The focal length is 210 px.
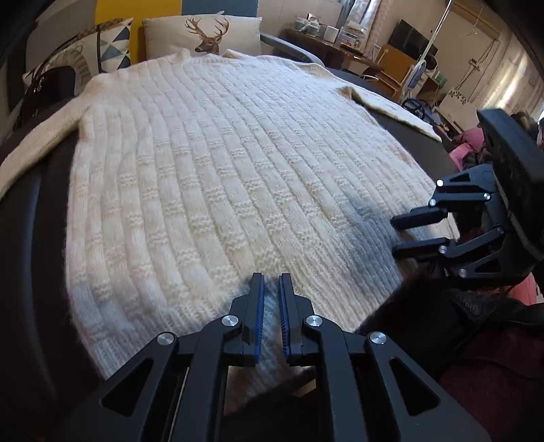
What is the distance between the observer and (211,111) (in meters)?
0.200

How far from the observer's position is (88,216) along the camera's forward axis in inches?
4.34

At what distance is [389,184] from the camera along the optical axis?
211 mm

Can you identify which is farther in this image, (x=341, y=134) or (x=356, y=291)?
(x=341, y=134)

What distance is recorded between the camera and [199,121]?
186mm

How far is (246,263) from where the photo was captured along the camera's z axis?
13.1cm

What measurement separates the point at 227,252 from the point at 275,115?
6.74 inches

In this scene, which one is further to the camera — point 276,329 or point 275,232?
point 275,232

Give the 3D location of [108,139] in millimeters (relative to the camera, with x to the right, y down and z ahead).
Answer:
(-157, -87, 149)

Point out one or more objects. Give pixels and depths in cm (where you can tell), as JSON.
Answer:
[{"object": "cream ribbed sweater", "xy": [221, 170], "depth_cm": 16.0}, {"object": "black handbag", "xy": [48, 88]}, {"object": "cluttered desk", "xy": [326, 37]}]

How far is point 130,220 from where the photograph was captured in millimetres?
121

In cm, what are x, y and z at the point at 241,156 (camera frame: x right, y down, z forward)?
(-2.3, -6.2, 17.4)

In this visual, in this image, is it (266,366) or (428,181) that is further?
(428,181)

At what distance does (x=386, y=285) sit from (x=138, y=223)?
188 millimetres

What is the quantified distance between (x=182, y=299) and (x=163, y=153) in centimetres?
12.1

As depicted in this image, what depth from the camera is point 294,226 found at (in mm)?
151

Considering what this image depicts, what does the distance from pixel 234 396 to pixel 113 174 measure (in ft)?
0.598

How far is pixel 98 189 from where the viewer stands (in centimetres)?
12.3
